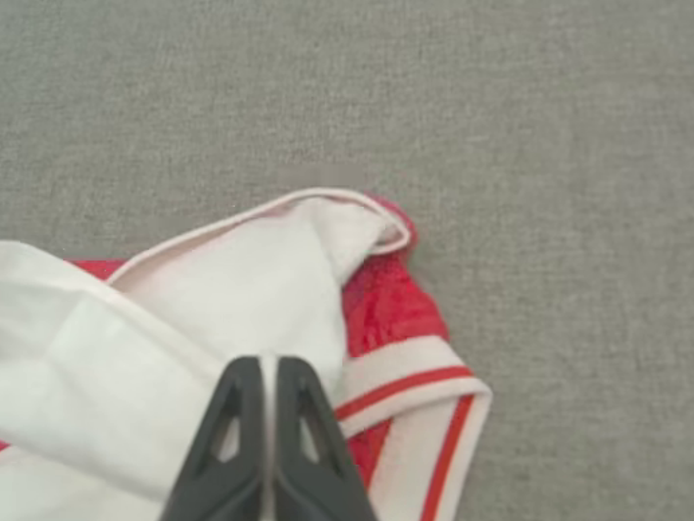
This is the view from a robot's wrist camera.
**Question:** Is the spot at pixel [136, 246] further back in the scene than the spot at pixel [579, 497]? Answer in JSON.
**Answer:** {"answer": true}

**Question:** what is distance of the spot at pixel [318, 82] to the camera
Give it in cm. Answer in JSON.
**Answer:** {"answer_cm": 23.0}

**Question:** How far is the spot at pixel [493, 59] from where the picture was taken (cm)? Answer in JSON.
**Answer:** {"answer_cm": 22.6}

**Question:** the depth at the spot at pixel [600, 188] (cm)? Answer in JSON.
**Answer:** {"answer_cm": 19.7}

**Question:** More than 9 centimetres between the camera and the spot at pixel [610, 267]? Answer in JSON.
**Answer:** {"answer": true}

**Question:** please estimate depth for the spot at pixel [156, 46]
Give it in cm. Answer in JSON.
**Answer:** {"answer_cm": 25.1}

